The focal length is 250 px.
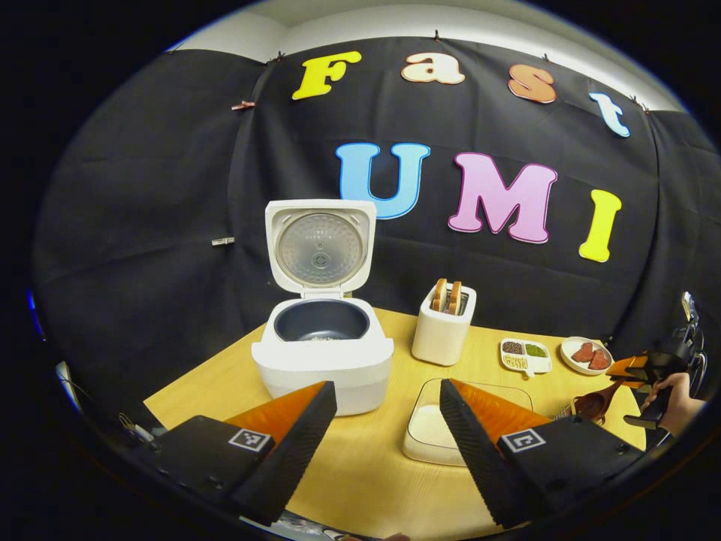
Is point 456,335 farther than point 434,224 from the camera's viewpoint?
No

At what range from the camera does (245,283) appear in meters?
1.020

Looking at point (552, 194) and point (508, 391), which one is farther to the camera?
point (552, 194)

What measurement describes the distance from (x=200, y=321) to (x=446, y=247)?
1052 mm

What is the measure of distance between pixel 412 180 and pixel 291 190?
1.547ft

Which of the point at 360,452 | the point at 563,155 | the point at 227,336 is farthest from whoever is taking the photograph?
the point at 227,336

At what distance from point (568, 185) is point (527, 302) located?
0.493 m

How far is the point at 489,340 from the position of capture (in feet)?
2.103

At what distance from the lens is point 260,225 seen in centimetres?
97.8

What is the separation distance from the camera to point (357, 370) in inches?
12.36

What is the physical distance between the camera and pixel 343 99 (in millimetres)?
710

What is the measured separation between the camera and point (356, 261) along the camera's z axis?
1.875ft

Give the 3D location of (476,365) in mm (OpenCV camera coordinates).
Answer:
(301, 286, 534)

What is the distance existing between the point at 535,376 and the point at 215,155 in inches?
56.18

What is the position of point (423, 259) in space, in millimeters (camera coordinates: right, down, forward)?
(215, -42, 794)

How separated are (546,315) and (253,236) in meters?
1.243

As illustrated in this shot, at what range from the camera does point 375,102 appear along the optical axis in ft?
2.216

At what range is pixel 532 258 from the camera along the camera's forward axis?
2.132 feet

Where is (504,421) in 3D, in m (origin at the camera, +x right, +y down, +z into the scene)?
(0.067, 0.083, 0.078)

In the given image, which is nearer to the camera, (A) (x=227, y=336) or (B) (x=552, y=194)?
(B) (x=552, y=194)

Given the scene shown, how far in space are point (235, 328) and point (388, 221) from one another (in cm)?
89.7

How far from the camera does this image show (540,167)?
542 millimetres

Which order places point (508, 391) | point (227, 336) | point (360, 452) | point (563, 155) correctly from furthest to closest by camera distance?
1. point (227, 336)
2. point (563, 155)
3. point (508, 391)
4. point (360, 452)
